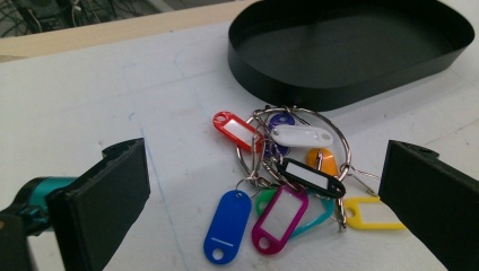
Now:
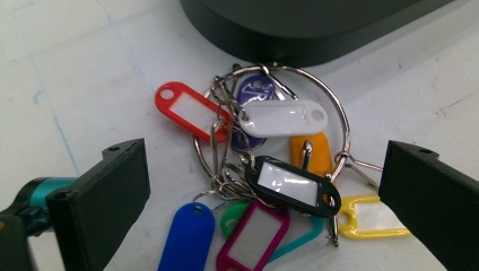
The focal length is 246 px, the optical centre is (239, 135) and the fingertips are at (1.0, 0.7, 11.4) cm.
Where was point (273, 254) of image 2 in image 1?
[296, 231]
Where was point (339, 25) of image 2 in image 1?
[338, 82]
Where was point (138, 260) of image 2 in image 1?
[192, 228]
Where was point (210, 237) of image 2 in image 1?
[247, 214]
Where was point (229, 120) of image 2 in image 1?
[263, 137]
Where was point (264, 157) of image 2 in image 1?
[289, 159]
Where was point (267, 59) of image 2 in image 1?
[289, 103]
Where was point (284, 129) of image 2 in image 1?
[302, 142]
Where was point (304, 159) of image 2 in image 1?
[317, 164]
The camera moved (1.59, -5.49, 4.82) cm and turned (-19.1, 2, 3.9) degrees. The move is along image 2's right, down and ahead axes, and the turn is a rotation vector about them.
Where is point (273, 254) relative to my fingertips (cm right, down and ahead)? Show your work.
Match in image 1: (296, 231)
Lens distortion: small
With the camera's turn undone = (296, 231) rotated by (19.1, -2, -3.9) degrees = (287, 141)
Shift in y = 141 - 254 = -113 px
Pixels from centre = 141 - 135 = 6 px
Depth = (focal length * move down - pixels from centre * move ahead) / shift = (246 * (-5.49) - 6 * 4.82) / (-113) = (-1350.54 - 28.92) / (-113) = -1379.46 / (-113) = 12.2 cm
Right of the camera = (x - centre x) * depth / focal length = (273 - 239) * 12.2 / 246 = 1.7 cm
Down from the camera = (y - centre y) * depth / focal length = (254 - 135) * 12.2 / 246 = 5.9 cm
Offset = (right, down, depth) - fingertips = (1.7, 5.9, 12.2) - (1.0, 0.7, 11.4) = (0.7, 5.2, 0.8) cm
Is that point where the fingertips would close? no
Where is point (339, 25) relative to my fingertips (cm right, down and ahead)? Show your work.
Match in image 1: (338, 82)
Lens distortion: small
With the camera's turn undone = (338, 82) rotated by (19.1, -2, -3.9) degrees = (334, -20)
Shift in y = -20 - 25 = -45 px
Pixels from centre = -20 - 135 = -155 px
Depth = (focal length * move down - pixels from centre * move ahead) / shift = (246 * (-5.49) - (-155) * 4.82) / (-45) = (-1350.54 - (-747.1)) / (-45) = -603.44 / (-45) = 13.4 cm
Right of the camera = (x - centre x) * depth / focal length = (339 - 239) * 13.4 / 246 = 5.4 cm
Down from the camera = (y - centre y) * depth / focal length = (25 - 135) * 13.4 / 246 = -6.0 cm
Offset = (right, down, depth) - fingertips = (5.4, -6.0, 13.4) - (1.0, 0.7, 11.4) = (4.4, -6.7, 2.0) cm
Is that point where the fingertips would close? no
